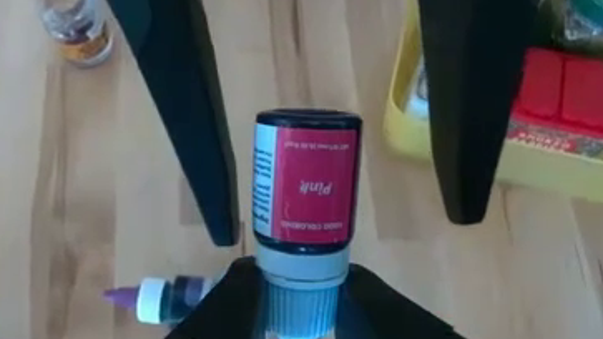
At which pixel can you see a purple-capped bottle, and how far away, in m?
[153, 294], 0.310 m

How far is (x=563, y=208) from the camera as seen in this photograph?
377 millimetres

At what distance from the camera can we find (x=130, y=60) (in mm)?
400

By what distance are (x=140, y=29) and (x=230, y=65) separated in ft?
1.055

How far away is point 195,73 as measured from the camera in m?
0.089

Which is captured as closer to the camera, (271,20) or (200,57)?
(200,57)

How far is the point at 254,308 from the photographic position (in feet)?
0.270

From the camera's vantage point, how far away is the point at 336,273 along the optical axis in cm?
9.4

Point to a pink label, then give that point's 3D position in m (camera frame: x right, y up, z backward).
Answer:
(306,185), at (0.001, -0.003, -0.089)

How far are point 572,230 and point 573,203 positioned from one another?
0.019 m

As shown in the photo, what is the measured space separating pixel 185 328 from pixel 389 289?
1.41 inches

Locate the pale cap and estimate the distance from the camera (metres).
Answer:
(298, 303), 0.094 metres

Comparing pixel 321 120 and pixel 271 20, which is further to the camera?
pixel 271 20

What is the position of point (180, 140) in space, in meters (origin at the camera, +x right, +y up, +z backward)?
(-0.021, 0.005, -0.091)

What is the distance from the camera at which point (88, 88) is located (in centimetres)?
39.0

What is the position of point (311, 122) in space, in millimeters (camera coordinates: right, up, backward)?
(1, 8, -88)

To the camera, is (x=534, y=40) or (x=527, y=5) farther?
(x=534, y=40)

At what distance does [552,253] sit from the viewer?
0.365 meters

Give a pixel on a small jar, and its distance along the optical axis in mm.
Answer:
[70,19], 360 mm

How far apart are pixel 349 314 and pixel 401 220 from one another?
0.939ft

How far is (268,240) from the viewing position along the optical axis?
92mm
